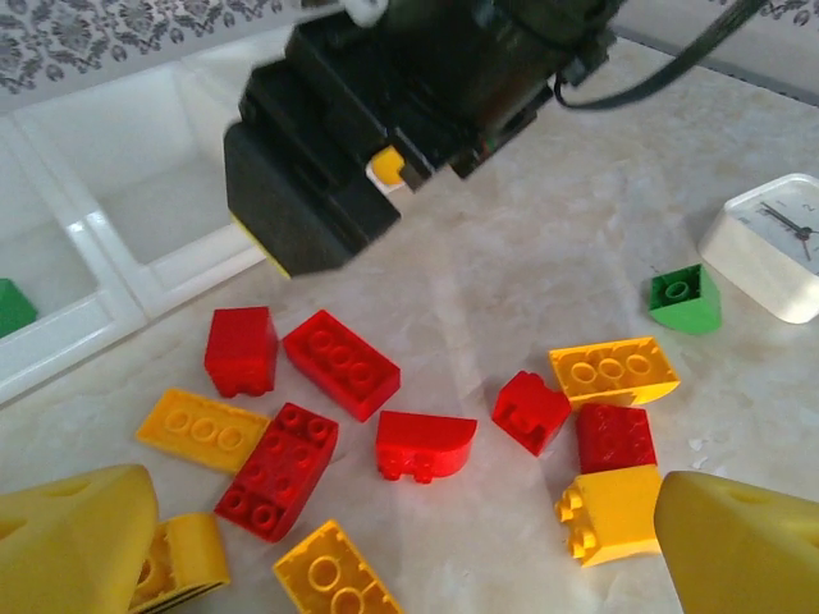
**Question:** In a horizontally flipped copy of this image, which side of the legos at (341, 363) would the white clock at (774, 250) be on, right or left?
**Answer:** Left.

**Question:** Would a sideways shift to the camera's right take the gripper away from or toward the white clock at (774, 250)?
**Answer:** Toward.

